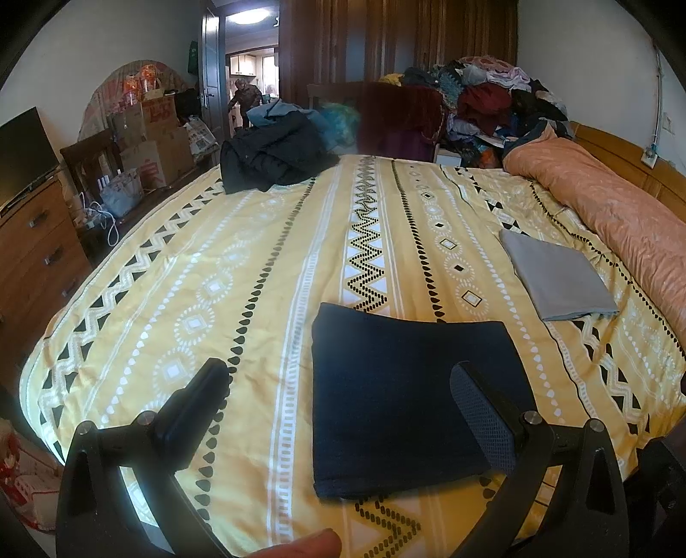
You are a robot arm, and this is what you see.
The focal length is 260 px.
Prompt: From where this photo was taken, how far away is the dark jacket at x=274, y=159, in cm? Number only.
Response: 83.4

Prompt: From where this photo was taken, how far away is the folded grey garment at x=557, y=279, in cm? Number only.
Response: 52.2

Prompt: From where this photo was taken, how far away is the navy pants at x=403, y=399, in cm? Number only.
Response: 30.3

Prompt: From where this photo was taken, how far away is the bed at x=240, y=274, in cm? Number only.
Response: 51.5

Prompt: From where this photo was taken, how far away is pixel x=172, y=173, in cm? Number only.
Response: 141.9

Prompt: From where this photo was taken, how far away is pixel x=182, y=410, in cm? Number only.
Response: 6.9

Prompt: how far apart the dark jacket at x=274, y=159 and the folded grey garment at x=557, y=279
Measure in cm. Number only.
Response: 96.3

